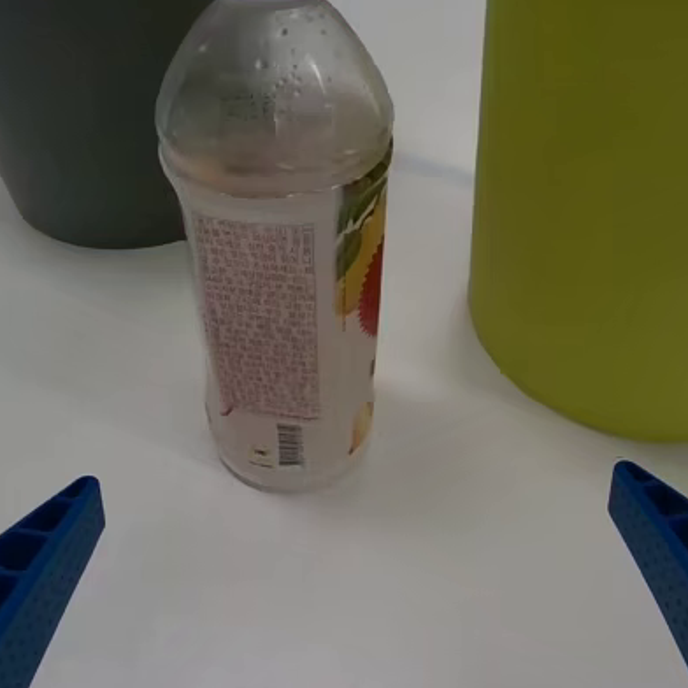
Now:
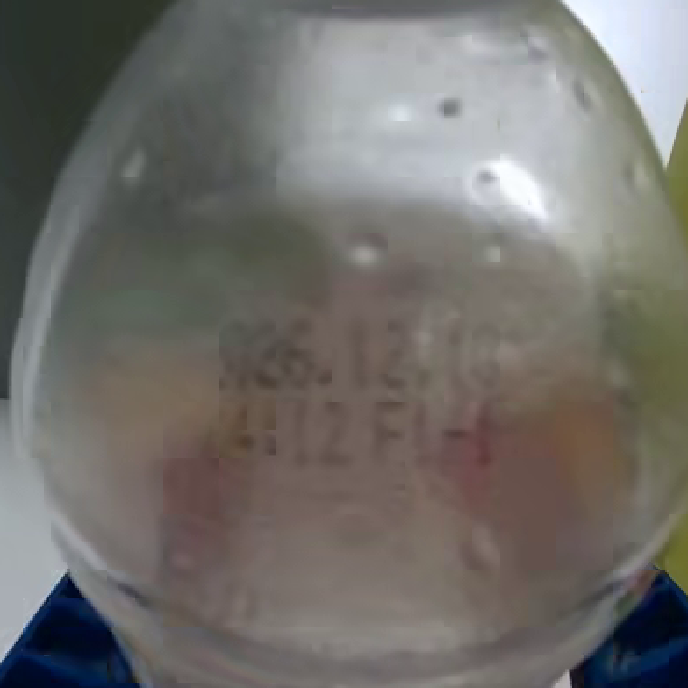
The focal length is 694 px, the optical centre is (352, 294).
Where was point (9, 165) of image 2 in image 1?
[100, 83]
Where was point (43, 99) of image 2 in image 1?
[120, 43]
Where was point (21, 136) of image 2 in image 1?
[107, 65]
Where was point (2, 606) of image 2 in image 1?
[91, 349]
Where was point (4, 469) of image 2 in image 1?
[90, 284]
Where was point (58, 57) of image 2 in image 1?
[129, 18]
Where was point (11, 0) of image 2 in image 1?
out of view
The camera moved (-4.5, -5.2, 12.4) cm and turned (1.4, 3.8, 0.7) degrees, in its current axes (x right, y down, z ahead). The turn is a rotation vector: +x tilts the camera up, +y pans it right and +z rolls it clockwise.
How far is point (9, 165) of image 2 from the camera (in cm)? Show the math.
Same point in image 1: (100, 83)
Lens distortion: small
Corrected for the turn = (100, 83) rotated by (-1.4, -3.8, -0.7) degrees = (46, 99)
Shift in y = 99 - 165 = -66 px
Pixels from centre = 99 - 294 = -195 px
Depth = (focal length · move down - pixels from centre · move ahead) / shift = (694 · (-5.2) - (-195) · 12.4) / (-66) = (-3608.8 - (-2418)) / (-66) = -1190.8 / (-66) = 18.0 cm
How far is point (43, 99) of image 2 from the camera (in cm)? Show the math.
Same point in image 1: (120, 43)
Lens distortion: small
Corrected for the turn = (120, 43) rotated by (-1.4, -3.8, -0.7) degrees = (67, 59)
Shift in y = 59 - 99 = -40 px
Pixels from centre = 59 - 294 = -235 px
Depth = (focal length · move down - pixels from centre · move ahead) / shift = (694 · (-5.2) - (-235) · 12.4) / (-40) = (-3608.8 - (-2914)) / (-40) = -694.8 / (-40) = 17.4 cm
